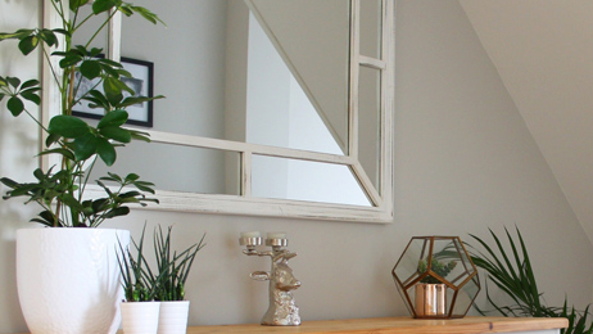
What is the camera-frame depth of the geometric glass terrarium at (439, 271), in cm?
243.4
